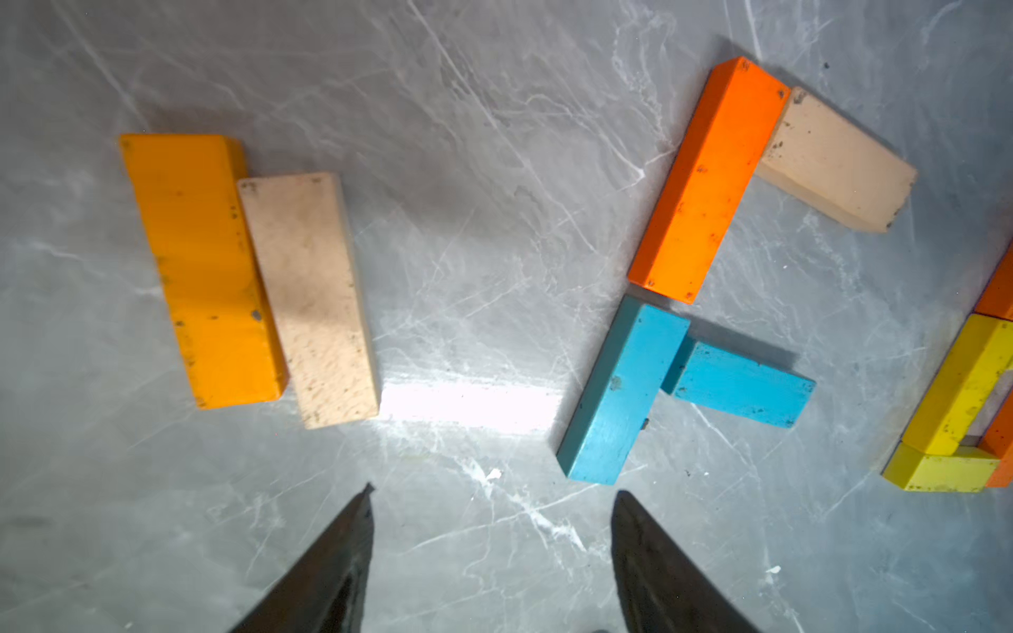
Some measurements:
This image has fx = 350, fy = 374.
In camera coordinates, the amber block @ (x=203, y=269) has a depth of 118 mm.
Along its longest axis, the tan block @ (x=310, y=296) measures 88 mm.
